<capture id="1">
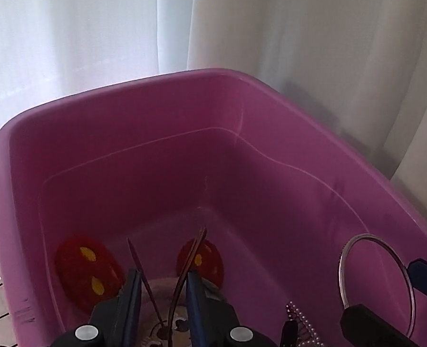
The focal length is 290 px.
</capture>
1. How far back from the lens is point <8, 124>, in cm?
18.0
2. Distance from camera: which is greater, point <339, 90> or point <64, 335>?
point <339, 90>
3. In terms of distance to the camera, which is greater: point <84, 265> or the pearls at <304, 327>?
pearls at <304, 327>
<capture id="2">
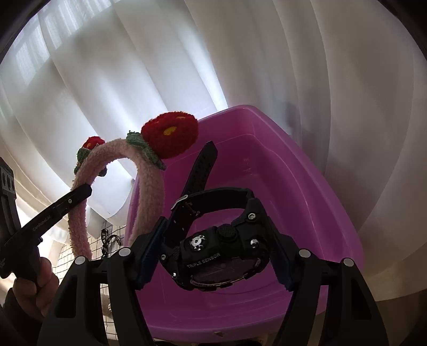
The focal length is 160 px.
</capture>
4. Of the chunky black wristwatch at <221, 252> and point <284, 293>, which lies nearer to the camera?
chunky black wristwatch at <221, 252>
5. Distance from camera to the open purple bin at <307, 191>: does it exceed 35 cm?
no
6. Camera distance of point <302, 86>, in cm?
17.6
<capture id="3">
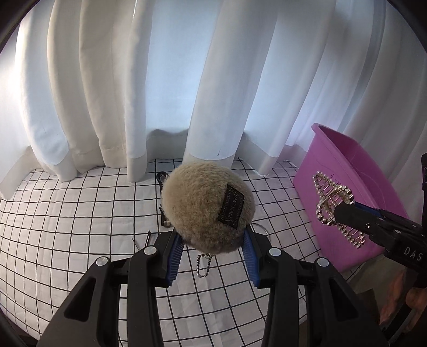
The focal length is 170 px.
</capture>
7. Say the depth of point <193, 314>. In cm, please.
18.1
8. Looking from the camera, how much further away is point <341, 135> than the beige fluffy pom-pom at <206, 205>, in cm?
28.1
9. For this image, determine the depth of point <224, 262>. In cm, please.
25.8
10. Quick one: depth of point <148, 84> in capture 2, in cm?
29.4
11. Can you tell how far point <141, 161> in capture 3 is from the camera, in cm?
31.7
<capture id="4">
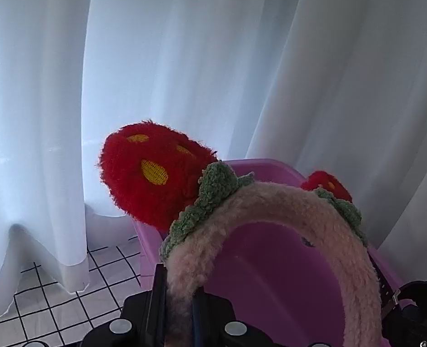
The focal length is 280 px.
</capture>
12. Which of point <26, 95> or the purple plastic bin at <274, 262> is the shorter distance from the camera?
point <26, 95>
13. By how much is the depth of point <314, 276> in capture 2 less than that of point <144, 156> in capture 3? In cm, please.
26.3
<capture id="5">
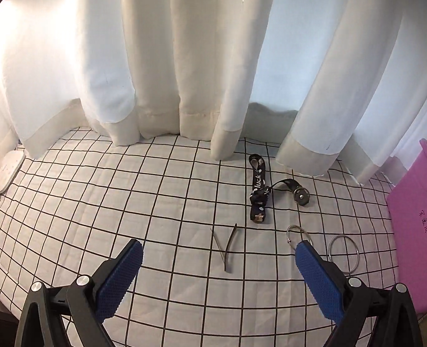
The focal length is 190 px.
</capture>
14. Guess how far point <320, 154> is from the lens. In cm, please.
28.9
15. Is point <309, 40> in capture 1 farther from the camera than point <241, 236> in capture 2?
yes
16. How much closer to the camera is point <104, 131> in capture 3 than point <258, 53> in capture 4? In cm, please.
7.8
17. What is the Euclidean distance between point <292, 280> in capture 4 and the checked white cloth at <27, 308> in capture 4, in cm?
39.2
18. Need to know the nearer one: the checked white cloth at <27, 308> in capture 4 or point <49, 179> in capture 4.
point <49, 179> in capture 4
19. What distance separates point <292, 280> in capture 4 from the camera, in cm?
39.9
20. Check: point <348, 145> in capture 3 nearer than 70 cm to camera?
yes
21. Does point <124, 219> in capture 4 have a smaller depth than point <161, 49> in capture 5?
no
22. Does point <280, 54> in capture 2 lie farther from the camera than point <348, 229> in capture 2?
yes
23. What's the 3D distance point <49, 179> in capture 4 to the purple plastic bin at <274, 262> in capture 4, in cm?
35.0
